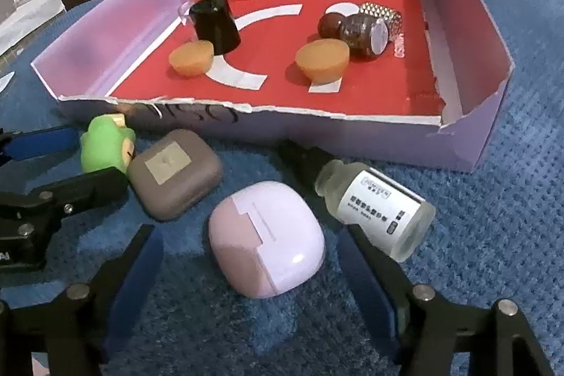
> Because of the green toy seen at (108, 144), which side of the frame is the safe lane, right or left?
right
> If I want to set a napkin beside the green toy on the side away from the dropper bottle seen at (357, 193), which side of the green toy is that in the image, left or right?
left
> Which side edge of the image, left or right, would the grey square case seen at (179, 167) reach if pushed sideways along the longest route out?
right
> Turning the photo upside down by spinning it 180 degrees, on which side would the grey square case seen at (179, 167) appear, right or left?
right
